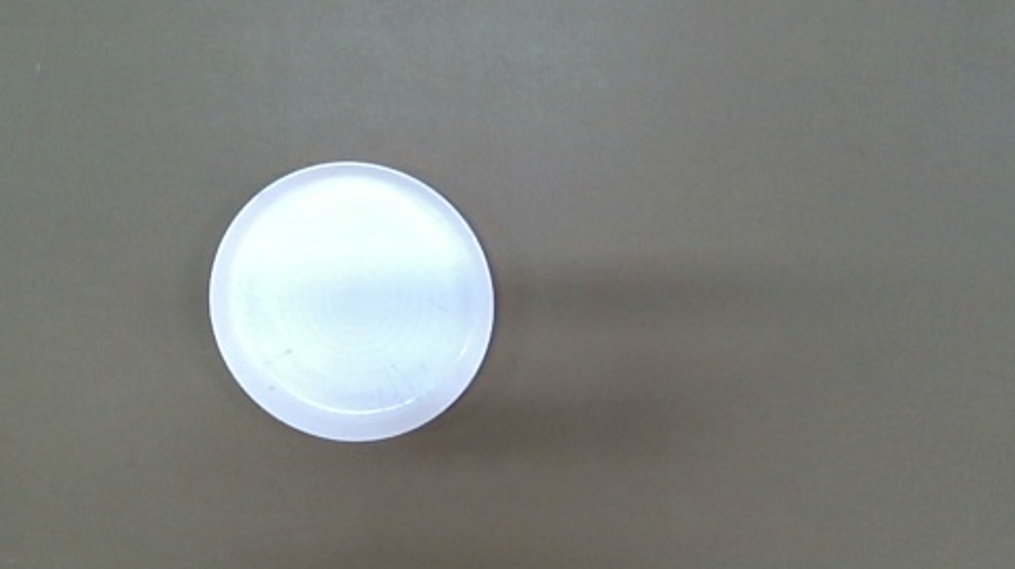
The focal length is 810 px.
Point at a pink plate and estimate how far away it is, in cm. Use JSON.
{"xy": [352, 302], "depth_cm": 54.5}
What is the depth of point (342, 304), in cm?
54.5
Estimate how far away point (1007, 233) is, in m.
0.533
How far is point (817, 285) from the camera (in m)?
0.541
